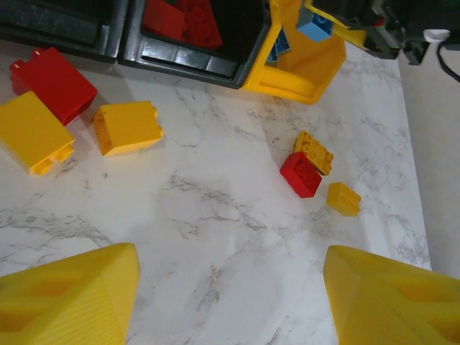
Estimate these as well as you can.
Looking at the image, is the yellow brick near [32, 133] situated on the gripper's left or right? left
Where is the yellow brick near [32, 133] vertically relative to where my hand is pointing, in the wrist camera image (mm)? Positive means down. -9
What is the remaining forward travel for the fingers to reach the yellow brick near [32, 133] (mm)? 89
